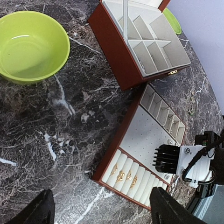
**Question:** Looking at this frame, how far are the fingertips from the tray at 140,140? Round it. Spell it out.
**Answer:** Eighteen centimetres.

